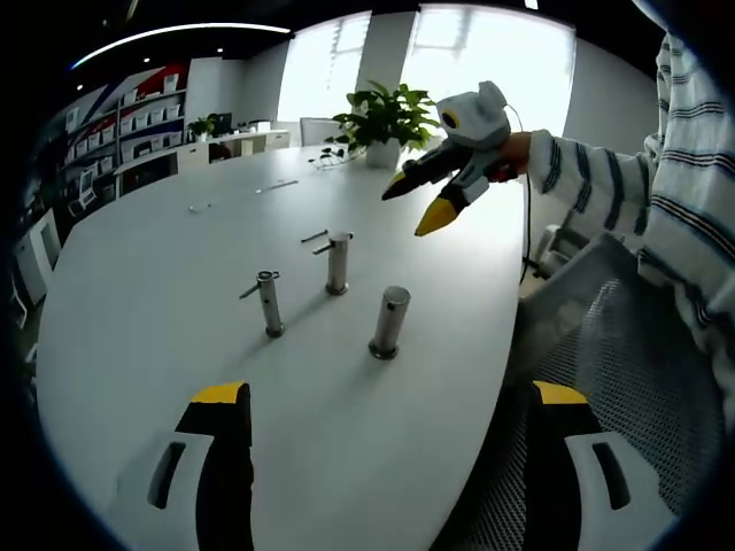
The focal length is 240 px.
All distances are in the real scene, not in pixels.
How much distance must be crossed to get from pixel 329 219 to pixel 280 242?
112 millimetres

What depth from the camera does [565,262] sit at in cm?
121.6

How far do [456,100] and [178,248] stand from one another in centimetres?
42.9

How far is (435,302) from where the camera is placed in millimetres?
278

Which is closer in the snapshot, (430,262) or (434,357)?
(434,357)

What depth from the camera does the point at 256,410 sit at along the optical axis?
14.3 cm

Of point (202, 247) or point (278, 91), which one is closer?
point (202, 247)

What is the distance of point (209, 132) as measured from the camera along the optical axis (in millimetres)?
2075

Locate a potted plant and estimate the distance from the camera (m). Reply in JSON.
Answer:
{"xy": [391, 115], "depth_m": 0.743}

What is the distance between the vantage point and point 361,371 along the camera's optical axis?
191 mm

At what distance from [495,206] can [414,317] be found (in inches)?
25.58

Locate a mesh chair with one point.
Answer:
(620, 380)

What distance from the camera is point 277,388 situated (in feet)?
0.531

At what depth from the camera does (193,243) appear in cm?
29.0

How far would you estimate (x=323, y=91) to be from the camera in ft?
8.724

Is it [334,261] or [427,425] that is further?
[334,261]

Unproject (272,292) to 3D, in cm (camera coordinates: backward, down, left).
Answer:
(-17.6, 0.9, 8.7)

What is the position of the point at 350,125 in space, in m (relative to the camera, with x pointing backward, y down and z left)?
(-0.798, -0.600, 0.129)

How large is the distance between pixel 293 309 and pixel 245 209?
0.304 metres
